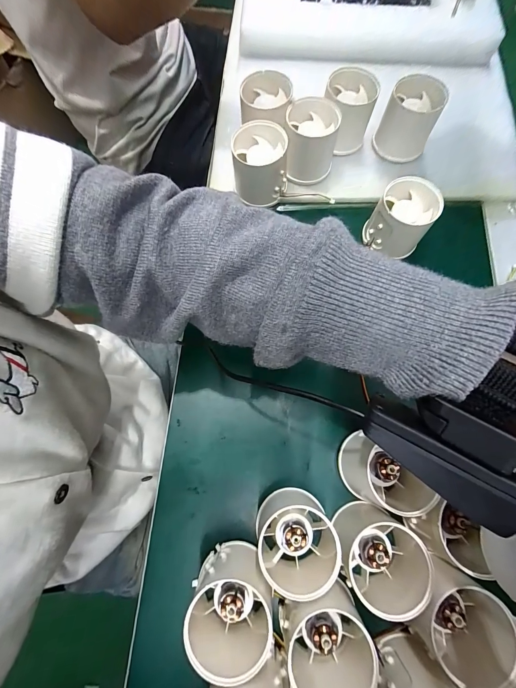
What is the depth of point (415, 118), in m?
0.274
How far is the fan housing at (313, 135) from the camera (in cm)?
29.2
